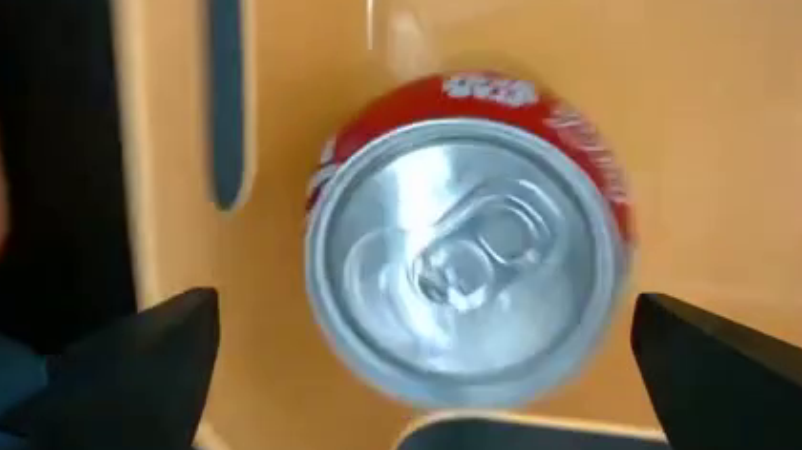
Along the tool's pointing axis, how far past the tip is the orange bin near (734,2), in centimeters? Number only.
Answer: 11.5
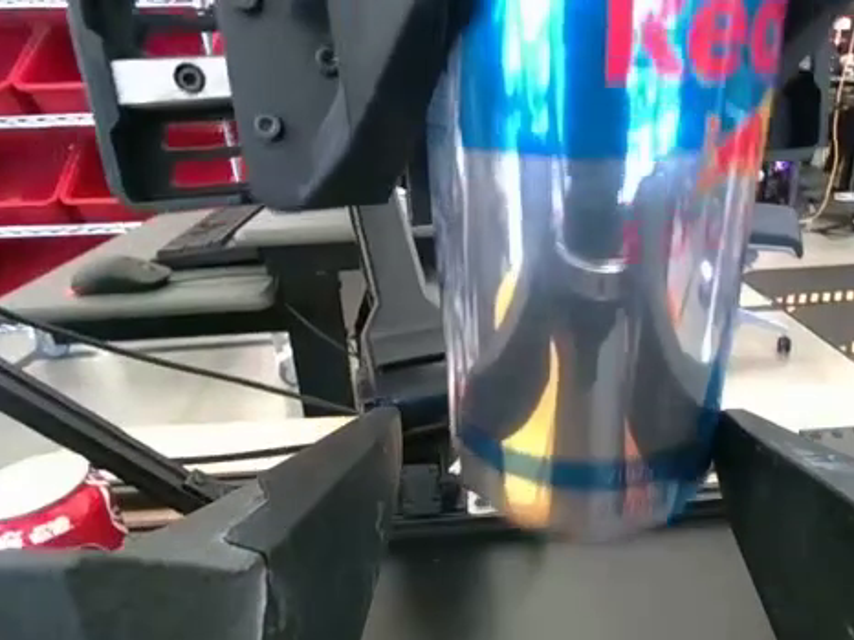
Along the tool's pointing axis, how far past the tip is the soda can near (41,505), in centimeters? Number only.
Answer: 15.6
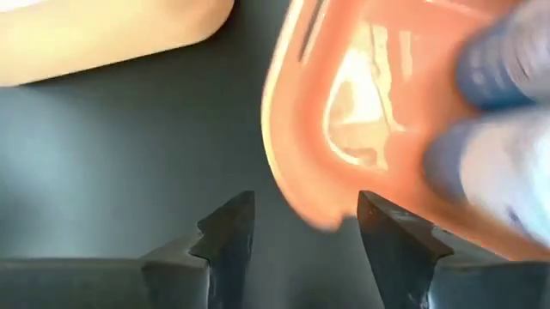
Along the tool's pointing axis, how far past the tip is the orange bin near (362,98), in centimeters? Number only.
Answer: 11.0
